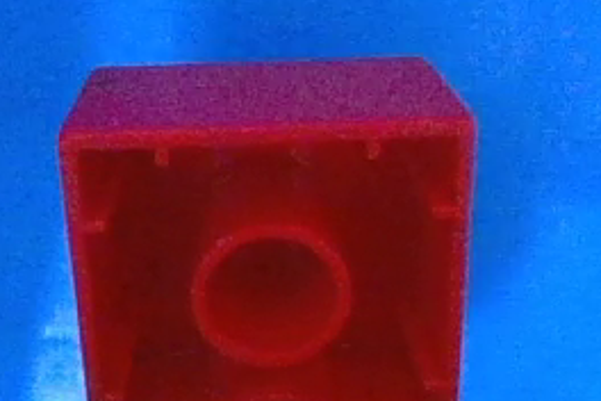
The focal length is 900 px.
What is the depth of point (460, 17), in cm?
11.6
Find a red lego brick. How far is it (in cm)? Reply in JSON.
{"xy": [274, 292], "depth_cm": 7.8}
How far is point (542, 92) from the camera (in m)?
0.12
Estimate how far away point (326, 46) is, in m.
0.12
